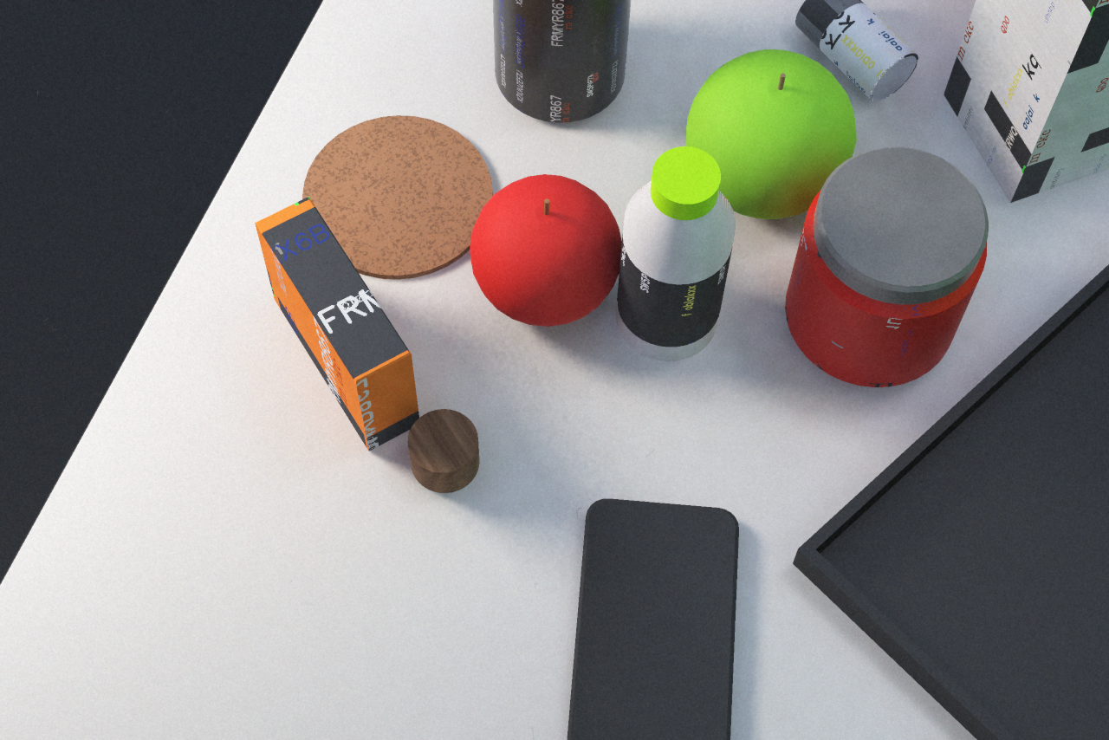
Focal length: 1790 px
* **estimated depth of the coaster @ (399,194):** 92 cm.
* **Euclidean distance the box @ (340,323) to the coaster @ (399,194):** 13 cm.
* **estimated depth of the spot at (466,297):** 89 cm.
* **deeper object, the spot at (29,18) vs the battery @ (859,45):** The spot at (29,18).
